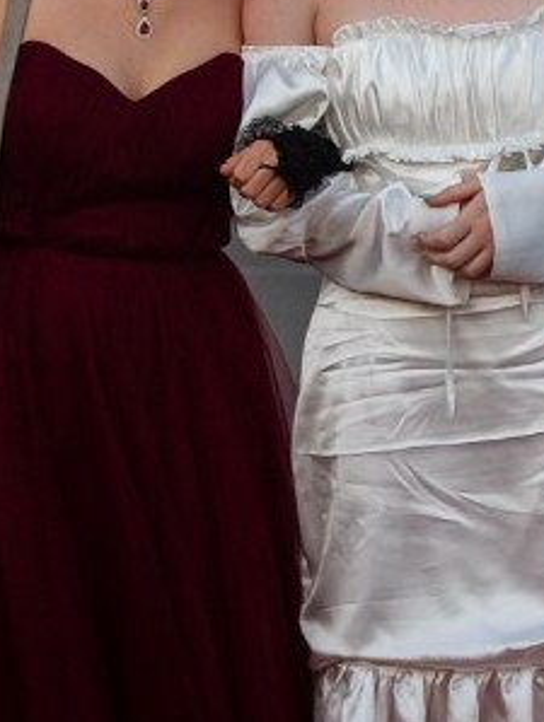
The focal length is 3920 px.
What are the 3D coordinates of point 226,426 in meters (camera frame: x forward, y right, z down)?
(4.94, -0.06, 0.08)

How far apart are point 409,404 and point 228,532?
0.92 feet

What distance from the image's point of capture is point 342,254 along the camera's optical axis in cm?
487

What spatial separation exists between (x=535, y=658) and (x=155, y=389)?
584mm

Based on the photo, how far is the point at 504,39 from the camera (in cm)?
488

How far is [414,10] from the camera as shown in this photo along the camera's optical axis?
4.91 metres

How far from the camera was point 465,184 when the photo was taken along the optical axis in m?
4.81

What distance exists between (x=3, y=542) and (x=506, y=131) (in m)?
0.81

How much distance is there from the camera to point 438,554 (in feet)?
16.2

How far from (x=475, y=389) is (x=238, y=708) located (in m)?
0.50

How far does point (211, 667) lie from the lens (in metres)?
4.92

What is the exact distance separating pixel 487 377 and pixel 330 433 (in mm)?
216

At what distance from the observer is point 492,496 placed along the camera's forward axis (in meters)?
4.93

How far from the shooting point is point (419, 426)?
493cm

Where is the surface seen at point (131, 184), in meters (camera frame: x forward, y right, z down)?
(4.89, -0.17, -0.22)

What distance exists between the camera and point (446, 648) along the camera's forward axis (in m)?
4.90

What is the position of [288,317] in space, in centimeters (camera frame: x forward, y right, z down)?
(1634, 7, -18)

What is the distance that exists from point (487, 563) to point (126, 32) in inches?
31.8
